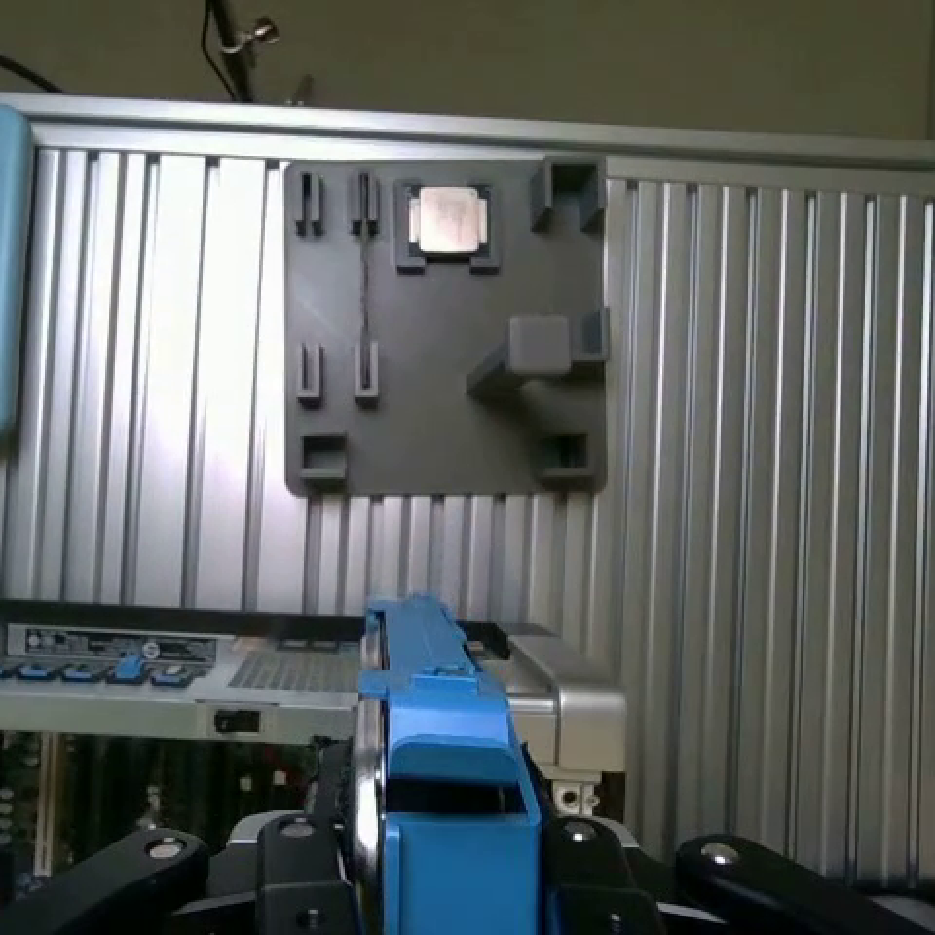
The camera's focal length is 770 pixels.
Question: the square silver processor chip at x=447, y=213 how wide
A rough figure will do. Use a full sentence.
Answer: A grasp on the square silver processor chip at x=447, y=213 requires a jaw opening of about 5 cm.

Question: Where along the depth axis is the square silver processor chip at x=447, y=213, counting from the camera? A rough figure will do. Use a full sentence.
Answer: The z-distance from the camera to the square silver processor chip at x=447, y=213 is 48 cm.

